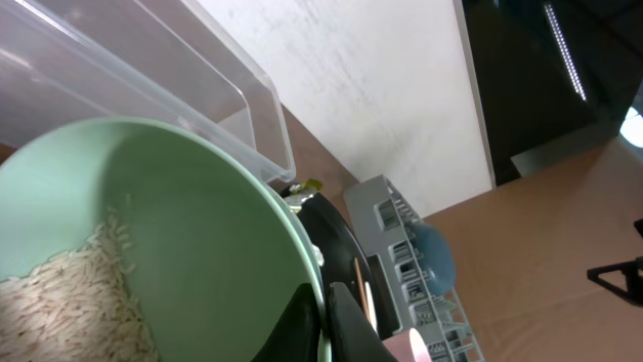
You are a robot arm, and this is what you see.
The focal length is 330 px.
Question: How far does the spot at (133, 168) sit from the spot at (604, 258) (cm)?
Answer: Approximately 127.0 cm.

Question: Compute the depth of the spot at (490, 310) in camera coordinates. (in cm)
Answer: Approximately 106.3 cm.

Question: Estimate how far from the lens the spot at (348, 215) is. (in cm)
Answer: Approximately 73.3 cm.

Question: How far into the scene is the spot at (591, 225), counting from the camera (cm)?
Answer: Approximately 102.1 cm.

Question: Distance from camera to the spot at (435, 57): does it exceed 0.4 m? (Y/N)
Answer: Y.

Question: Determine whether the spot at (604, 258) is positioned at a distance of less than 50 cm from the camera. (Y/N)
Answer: N.

